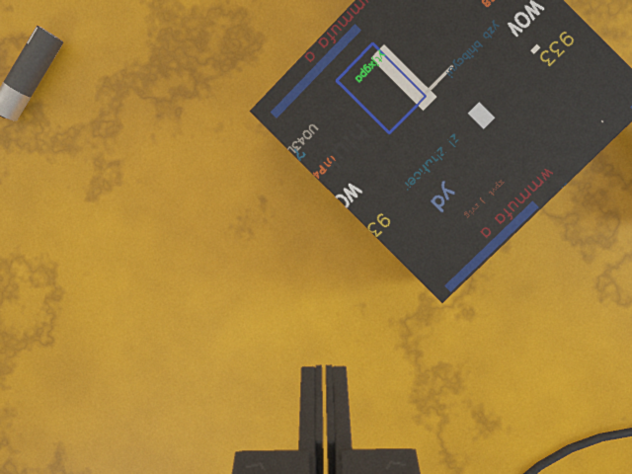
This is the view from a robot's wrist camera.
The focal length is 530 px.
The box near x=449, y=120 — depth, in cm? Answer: Depth: 20.7 cm.
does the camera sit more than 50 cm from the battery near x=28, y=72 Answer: No.
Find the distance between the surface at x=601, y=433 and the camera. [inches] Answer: Roughly 10.9 in.
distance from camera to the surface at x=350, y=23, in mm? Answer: Looks like 207 mm.
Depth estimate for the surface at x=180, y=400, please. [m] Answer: 0.292 m.
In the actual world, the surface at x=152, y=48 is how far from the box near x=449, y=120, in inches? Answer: I'd say 6.6 in.
